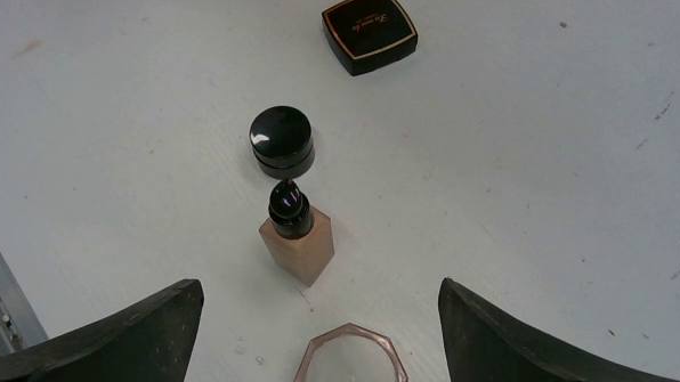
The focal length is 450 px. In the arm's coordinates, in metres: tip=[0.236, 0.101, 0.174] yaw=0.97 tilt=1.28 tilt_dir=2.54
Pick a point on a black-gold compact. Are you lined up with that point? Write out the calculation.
Black-gold compact: at (369, 31)
Spot straight below the gripper: (331, 354)
Error right in the picture ≈ 0.028 m
Error up in the picture ≈ 0.262 m
Picture right, in the arm's axes = (cos(yaw), sin(yaw)) = (cos(0.97), sin(0.97)) = (0.565, 0.825)
Picture up, in the arm's axes = (-sin(yaw), cos(yaw)) = (-0.825, 0.565)
Move = error right × picture right + error up × picture up = 0.028 × (0.565, 0.825) + 0.262 × (-0.825, 0.565) = (-0.200, 0.171) m
Goal = tip + move = (0.236, 0.101) + (-0.200, 0.171) = (0.036, 0.272) m
Distance to move = √((-0.200)² + 0.171²) = 0.263 m
Lined up (within 0.02 m)? 0.263 ≥ 0.02, so no
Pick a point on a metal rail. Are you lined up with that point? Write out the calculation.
Metal rail: at (1, 287)
Spot straight below the gripper: (331, 354)
Error right in the picture ≈ -0.244 m
Error up in the picture ≈ 0.051 m
Picture right, in the arm's axes = (cos(yaw), sin(yaw)) = (cos(0.97), sin(0.97)) = (0.565, 0.825)
Picture up, in the arm's axes = (-sin(yaw), cos(yaw)) = (-0.825, 0.565)
Move = error right × picture right + error up × picture up = -0.244 × (0.565, 0.825) + 0.051 × (-0.825, 0.565) = (-0.180, -0.172) m
Goal = tip + move = (0.236, 0.101) + (-0.180, -0.172) = (0.056, -0.071) m
Distance to move = √((-0.180)² + (-0.172)²) = 0.249 m
Lined up (within 0.02 m)? 0.249 ≥ 0.02, so no
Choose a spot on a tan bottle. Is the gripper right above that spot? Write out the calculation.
Tan bottle: at (297, 236)
Spot straight below the gripper: (331, 354)
Error right in the picture ≈ -0.019 m
Error up in the picture ≈ 0.057 m
Picture right, in the arm's axes = (cos(yaw), sin(yaw)) = (cos(0.97), sin(0.97)) = (0.565, 0.825)
Picture up, in the arm's axes = (-sin(yaw), cos(yaw)) = (-0.825, 0.565)
Move = error right × picture right + error up × picture up = -0.019 × (0.565, 0.825) + 0.057 × (-0.825, 0.565) = (-0.058, 0.017) m
Goal = tip + move = (0.236, 0.101) + (-0.058, 0.017) = (0.178, 0.118) m
Distance to move = √((-0.058)² + 0.017²) = 0.060 m
Lined up (within 0.02 m)? 0.060 ≥ 0.02, so no
